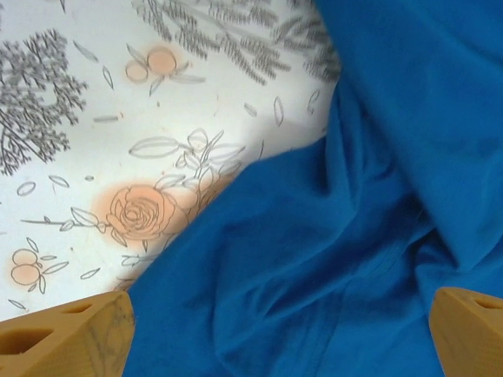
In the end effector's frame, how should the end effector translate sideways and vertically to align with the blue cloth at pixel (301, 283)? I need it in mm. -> Right by 12mm, down by 54mm
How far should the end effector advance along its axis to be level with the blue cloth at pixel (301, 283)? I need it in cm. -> 6.9cm
